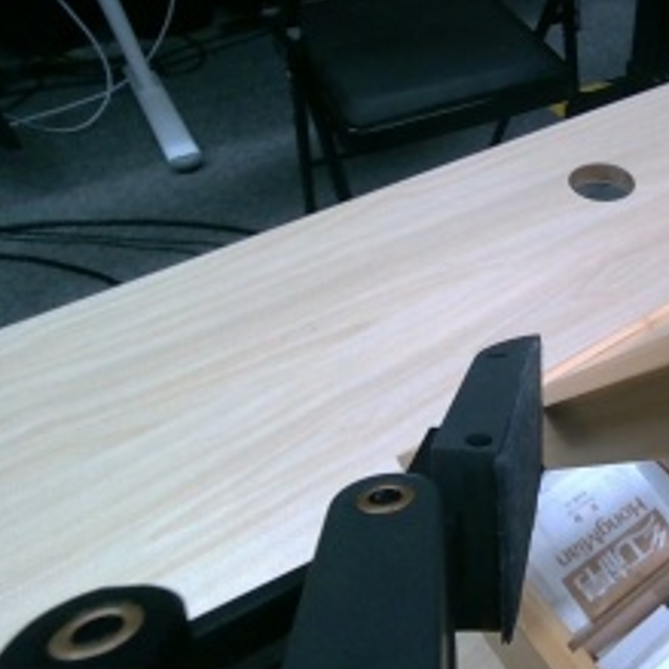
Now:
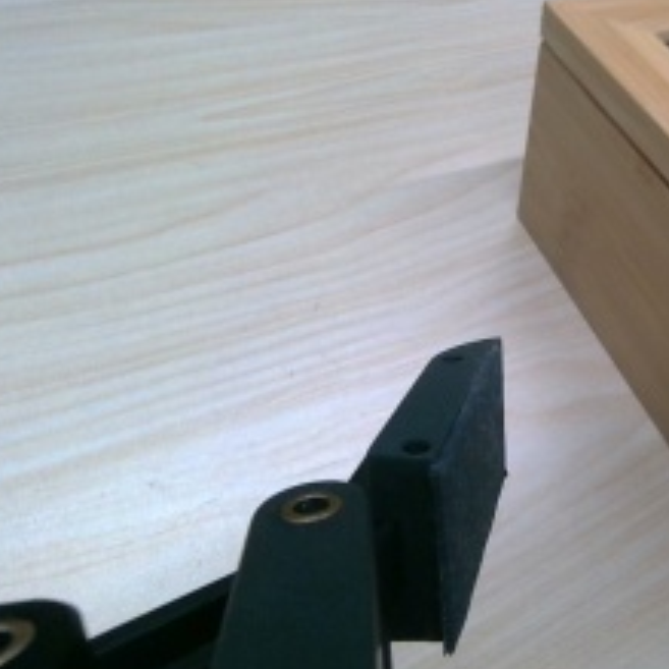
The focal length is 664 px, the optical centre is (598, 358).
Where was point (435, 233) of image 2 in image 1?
hidden
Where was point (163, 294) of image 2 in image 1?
out of view
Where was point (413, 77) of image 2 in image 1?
[330, 434]
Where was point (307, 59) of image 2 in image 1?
[234, 440]
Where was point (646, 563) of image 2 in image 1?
out of view
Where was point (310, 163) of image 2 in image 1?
[249, 563]
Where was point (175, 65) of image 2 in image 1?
[120, 484]
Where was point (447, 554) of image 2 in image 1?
on the gripper
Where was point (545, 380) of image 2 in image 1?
out of view
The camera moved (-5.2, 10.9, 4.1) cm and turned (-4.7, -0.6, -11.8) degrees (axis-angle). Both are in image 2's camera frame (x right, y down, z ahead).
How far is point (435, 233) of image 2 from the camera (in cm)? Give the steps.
Match in image 1: hidden, so can't triangulate
Depth: about 24.6 cm
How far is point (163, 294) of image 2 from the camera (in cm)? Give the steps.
Match in image 1: out of view, so can't triangulate
Depth: about 21.0 cm
